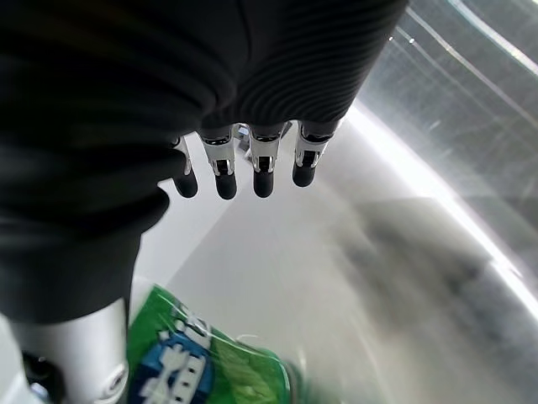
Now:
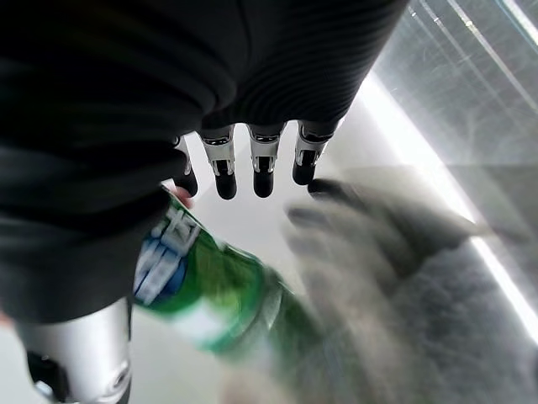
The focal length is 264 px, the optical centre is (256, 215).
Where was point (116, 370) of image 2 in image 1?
on the gripper
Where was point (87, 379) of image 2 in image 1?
on the gripper
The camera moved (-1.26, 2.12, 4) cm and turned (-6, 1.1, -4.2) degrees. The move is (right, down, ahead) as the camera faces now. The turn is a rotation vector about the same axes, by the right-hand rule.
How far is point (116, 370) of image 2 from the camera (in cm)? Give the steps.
Same point in image 1: it moves with the camera, so can't triangulate
Estimated depth ~ 6.9 cm
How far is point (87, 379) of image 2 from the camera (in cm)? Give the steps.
Same point in image 1: it moves with the camera, so can't triangulate
Estimated depth ~ 6.1 cm
